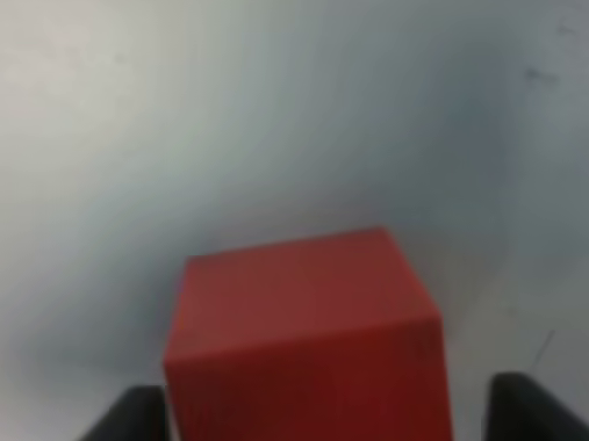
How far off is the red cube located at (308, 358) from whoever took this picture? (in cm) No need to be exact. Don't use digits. ten centimetres
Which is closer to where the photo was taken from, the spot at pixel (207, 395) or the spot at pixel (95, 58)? the spot at pixel (207, 395)
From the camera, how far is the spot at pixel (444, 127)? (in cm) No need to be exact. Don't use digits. thirteen centimetres
